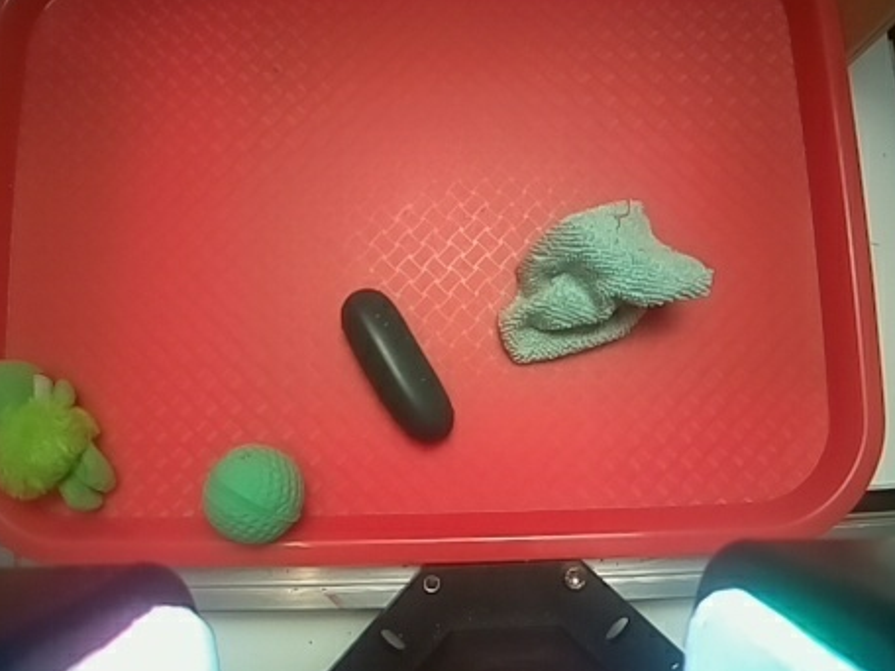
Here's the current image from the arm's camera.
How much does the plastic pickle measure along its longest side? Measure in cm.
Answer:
7.1
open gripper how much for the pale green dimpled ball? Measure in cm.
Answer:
3.9
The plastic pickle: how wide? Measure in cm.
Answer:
2.5
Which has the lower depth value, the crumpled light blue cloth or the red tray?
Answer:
crumpled light blue cloth
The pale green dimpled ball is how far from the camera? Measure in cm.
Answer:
25.1
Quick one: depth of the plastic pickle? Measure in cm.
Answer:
26.4
